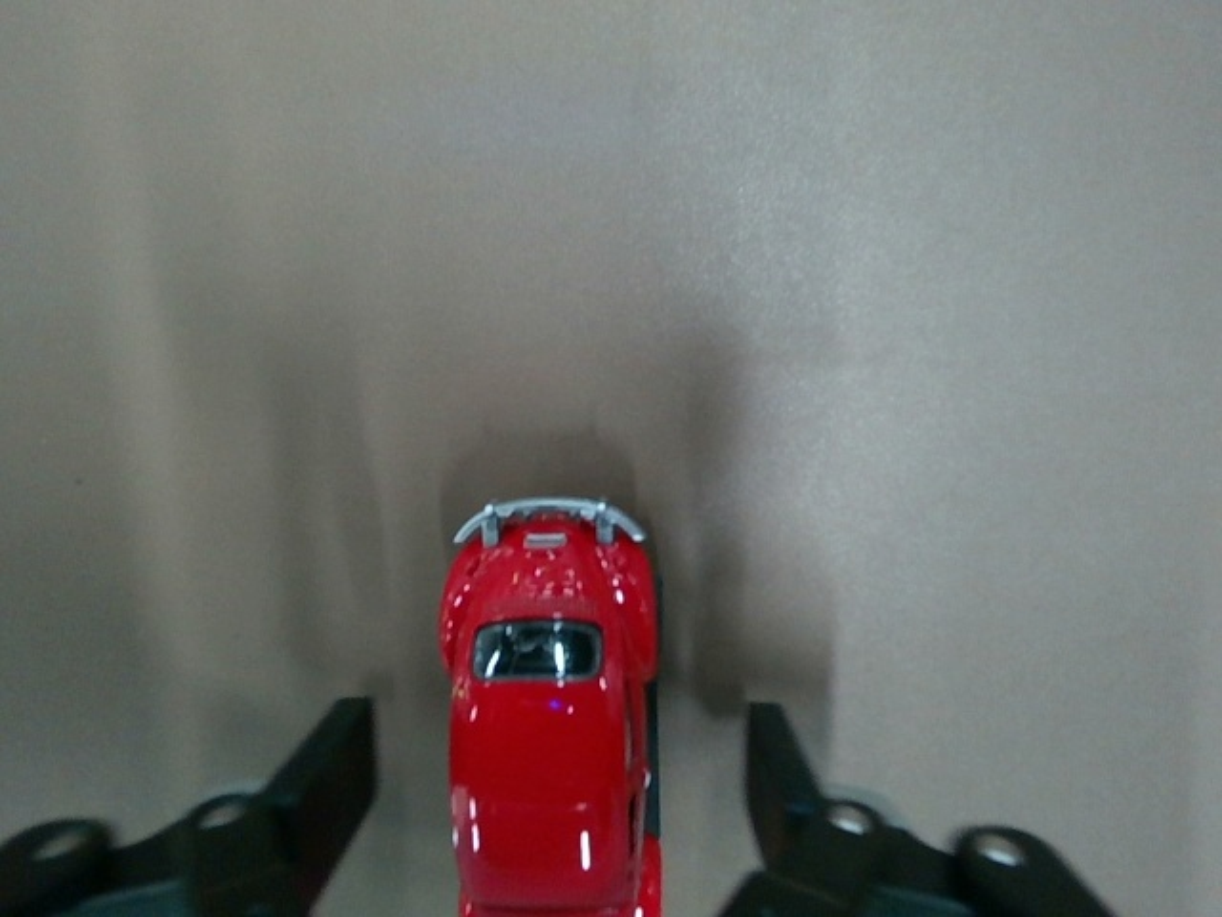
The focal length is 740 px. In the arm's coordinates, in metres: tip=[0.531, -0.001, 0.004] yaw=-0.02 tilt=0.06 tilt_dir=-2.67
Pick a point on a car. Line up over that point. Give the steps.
Car: pixel (548, 602)
Spot straight below the gripper: (567, 730)
Gap right in the image: about 0.000 m
Gap up in the image: about 0.040 m
Image right, in the arm's axes = (cos(yaw), sin(yaw)) = (cos(-0.02), sin(-0.02)) = (1.000, -0.020)
Image up, in the arm's axes = (-sin(yaw), cos(yaw)) = (0.020, 1.000)
Move = gap right * image right + gap up * image up = 0.000 * (1.000, -0.020) + 0.040 * (0.020, 1.000) = (0.001, 0.040) m
Target = tip + move = (0.531, -0.001) + (0.001, 0.040) = (0.532, 0.039) m
Distance to move = sqrt(0.001^2 + 0.040^2) = 0.040 m
Already lined up (within 0.02 m)? 0.040 >= 0.02, so no
